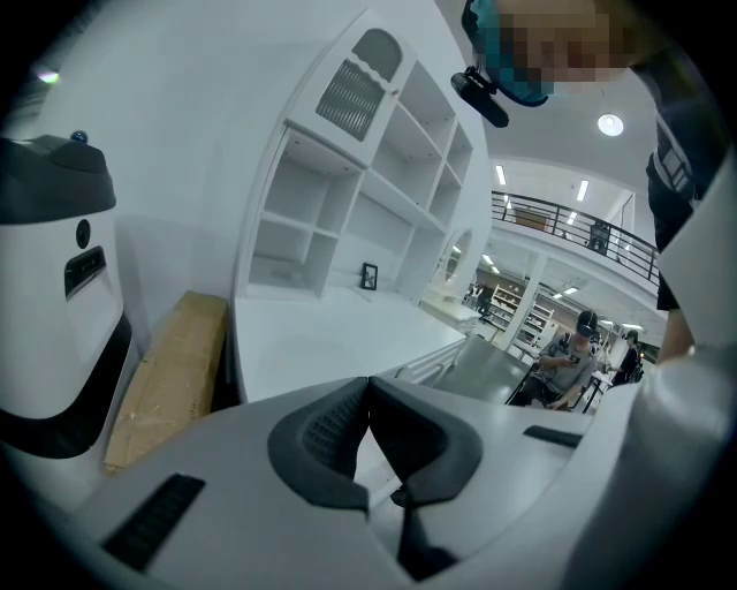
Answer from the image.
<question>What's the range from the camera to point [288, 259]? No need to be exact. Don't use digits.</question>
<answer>seventy-four centimetres</answer>
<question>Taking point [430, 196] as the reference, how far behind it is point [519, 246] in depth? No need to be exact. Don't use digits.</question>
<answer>two hundred fifty-two centimetres</answer>
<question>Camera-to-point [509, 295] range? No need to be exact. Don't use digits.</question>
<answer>five hundred ten centimetres</answer>
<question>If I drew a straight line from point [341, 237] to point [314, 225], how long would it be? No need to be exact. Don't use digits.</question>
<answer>twenty-four centimetres</answer>
